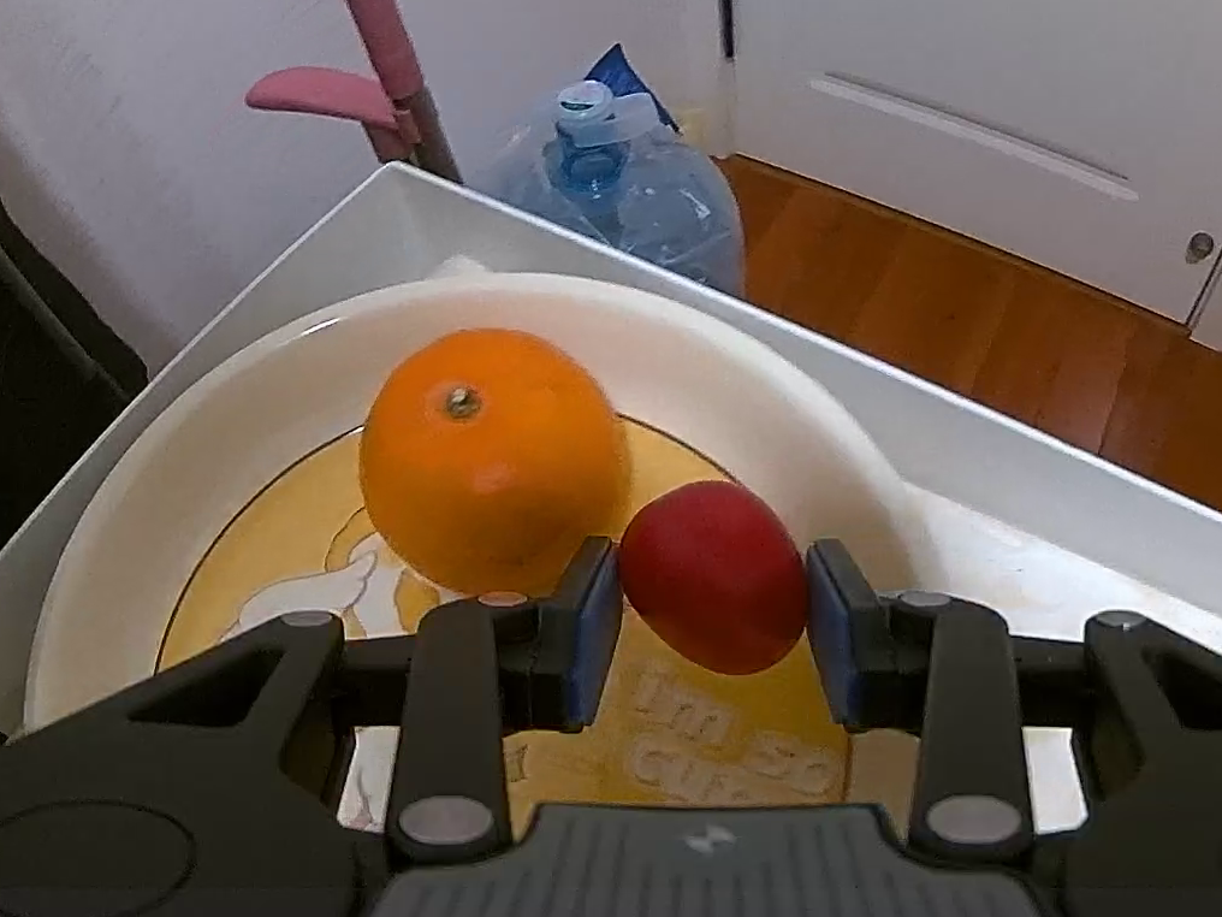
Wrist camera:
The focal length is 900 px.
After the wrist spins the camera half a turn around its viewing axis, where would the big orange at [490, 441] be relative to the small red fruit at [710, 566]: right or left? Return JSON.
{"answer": "right"}
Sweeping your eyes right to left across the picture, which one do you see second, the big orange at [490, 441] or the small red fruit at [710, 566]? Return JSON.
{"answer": "the big orange"}
